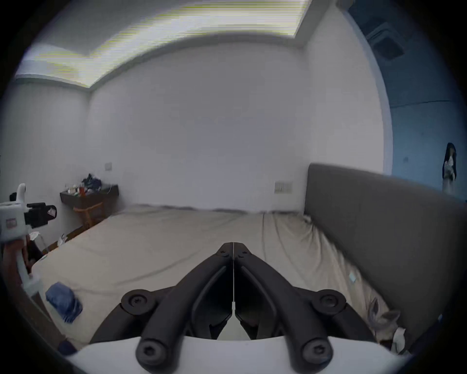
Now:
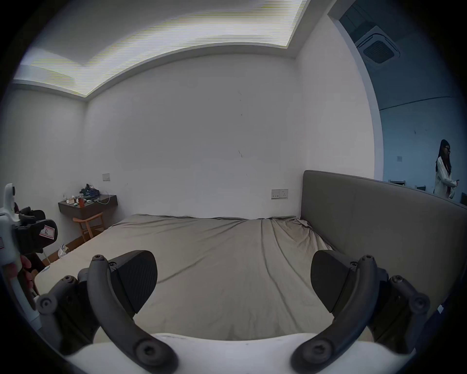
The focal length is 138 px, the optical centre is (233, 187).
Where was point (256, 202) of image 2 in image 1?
[259, 195]
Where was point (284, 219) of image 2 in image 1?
[287, 214]
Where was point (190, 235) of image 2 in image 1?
[189, 226]
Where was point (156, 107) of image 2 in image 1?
[159, 96]
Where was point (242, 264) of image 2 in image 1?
hidden
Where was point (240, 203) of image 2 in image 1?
[242, 195]
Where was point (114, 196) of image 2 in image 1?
[116, 186]
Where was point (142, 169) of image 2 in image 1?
[143, 159]
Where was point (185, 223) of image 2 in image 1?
[185, 213]
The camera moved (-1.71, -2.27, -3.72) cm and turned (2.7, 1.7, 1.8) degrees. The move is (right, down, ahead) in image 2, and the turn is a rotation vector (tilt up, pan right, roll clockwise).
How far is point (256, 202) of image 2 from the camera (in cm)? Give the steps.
In image 1: (259, 195)
Lens distortion: small
With the camera's turn undone = (259, 195) rotated by (-2.7, -1.7, -1.8) degrees = (255, 201)
Shift in x = 255 - 256 = -1 px, too small to triangulate
Depth by eye: about 138.0 cm
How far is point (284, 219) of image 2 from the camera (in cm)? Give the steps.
In image 1: (287, 214)
Lens distortion: small
With the camera's turn undone = (287, 214) rotated by (-2.7, -1.7, -1.8) degrees = (284, 219)
Shift in x = 284 - 284 = 0 px, too small to triangulate
Depth by eye: about 133.6 cm
